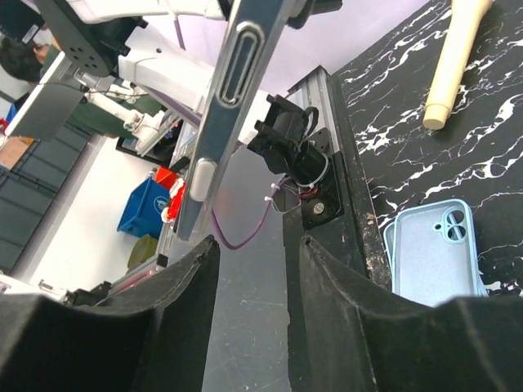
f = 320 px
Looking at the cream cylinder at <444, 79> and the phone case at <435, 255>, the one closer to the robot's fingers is the phone case.
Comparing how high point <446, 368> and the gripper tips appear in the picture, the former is lower.
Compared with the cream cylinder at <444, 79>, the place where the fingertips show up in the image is lower.
